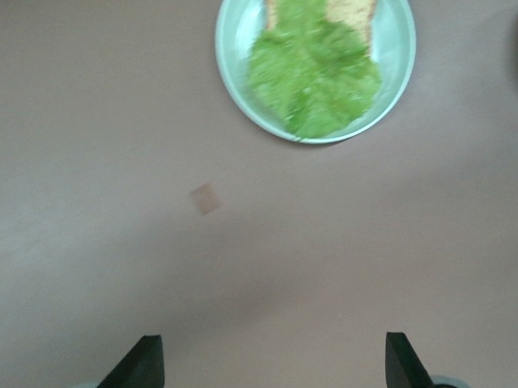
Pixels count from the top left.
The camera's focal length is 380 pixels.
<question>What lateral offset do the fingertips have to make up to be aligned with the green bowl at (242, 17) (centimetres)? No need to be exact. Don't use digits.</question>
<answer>left by five centimetres</answer>
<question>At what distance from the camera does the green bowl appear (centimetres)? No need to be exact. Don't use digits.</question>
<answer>thirty-eight centimetres</answer>
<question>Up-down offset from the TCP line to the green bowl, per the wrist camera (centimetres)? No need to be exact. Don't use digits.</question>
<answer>up by twenty-three centimetres</answer>
